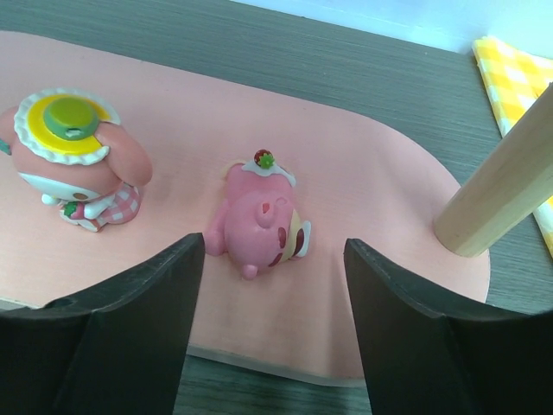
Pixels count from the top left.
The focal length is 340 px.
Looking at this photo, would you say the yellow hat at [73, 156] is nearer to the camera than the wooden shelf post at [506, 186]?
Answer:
Yes.
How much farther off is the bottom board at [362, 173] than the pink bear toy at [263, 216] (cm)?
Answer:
That's about 7.2 cm.
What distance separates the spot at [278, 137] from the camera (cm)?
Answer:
Roughly 21.3 cm from the viewpoint.
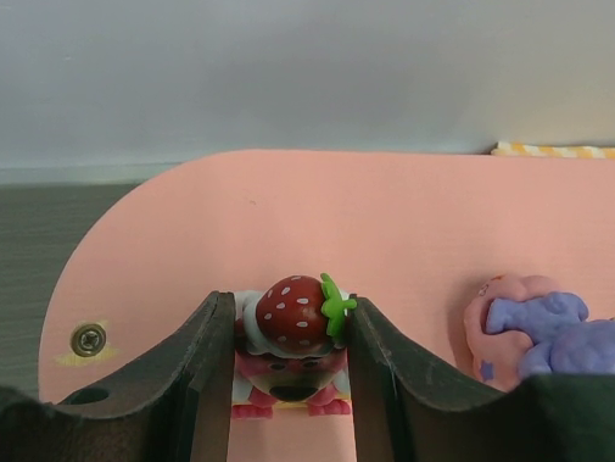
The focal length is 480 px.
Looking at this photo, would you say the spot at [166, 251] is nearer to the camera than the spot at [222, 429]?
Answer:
No.
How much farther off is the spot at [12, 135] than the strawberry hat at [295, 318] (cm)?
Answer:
That's about 42.2 cm.
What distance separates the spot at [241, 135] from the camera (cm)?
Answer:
Roughly 61.3 cm from the viewpoint.
